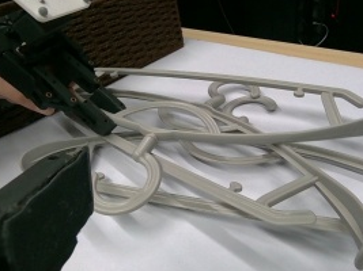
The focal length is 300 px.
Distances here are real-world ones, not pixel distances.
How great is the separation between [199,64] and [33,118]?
26.2cm

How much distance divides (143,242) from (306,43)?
1.58 meters

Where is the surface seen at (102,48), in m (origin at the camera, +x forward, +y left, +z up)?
(0.460, 0.119, 0.134)

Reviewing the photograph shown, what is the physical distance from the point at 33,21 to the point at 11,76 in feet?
0.17

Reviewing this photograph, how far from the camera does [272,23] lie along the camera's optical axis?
1414 mm

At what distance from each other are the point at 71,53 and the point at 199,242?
233mm

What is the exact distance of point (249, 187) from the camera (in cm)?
25.1

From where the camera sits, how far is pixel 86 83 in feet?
1.06

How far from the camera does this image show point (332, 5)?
151.2 cm

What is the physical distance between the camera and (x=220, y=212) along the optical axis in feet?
0.74

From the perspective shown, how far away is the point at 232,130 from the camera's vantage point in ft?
1.02

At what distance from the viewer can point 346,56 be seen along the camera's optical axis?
0.46 meters

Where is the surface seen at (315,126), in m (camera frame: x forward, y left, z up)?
(0.298, -0.140, 0.009)

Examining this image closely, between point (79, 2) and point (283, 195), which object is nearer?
point (283, 195)

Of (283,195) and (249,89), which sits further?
(249,89)

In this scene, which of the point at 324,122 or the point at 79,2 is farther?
the point at 324,122

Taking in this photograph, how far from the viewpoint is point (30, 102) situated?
1.000ft
